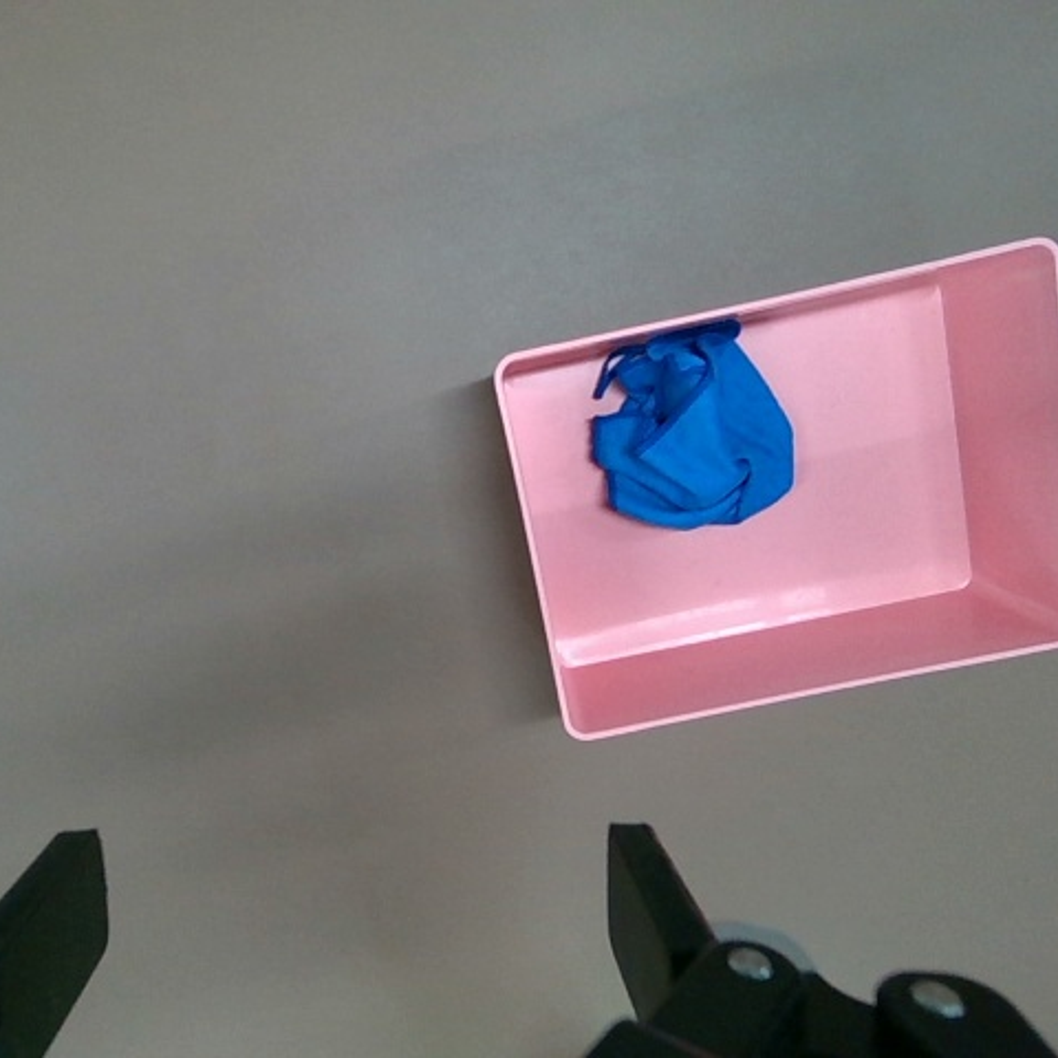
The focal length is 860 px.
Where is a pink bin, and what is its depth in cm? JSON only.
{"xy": [924, 541], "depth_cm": 60.2}
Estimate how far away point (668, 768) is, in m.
0.641
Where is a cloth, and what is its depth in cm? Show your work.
Pixel: (695, 452)
Edge pixels: (598, 463), (775, 401)
Size in the image = √((775 − 598)² + (463 − 401)²) = 188 px
True size ≈ 12.6 cm
Distance = focal length × true size ÷ size in the image = 860 × 12.6 ÷ 188 = 57.6 cm
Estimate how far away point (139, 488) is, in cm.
61.6
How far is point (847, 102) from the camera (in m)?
0.553
